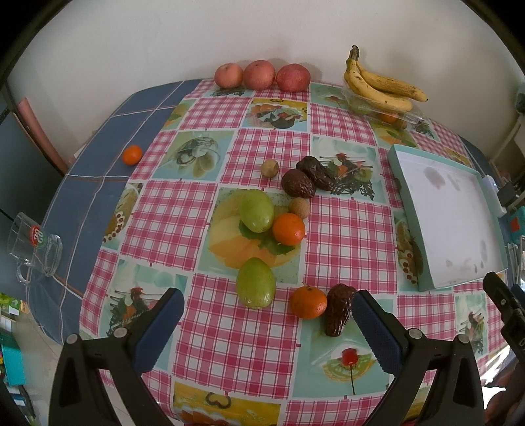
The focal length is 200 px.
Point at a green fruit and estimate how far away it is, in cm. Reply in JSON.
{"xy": [256, 280], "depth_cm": 18.2}
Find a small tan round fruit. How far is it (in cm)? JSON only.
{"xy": [298, 206], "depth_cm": 23.0}
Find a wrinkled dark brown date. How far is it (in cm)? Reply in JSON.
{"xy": [340, 295], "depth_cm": 18.3}
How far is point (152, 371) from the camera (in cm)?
15.9
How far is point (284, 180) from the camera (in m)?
0.240
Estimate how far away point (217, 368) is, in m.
0.168
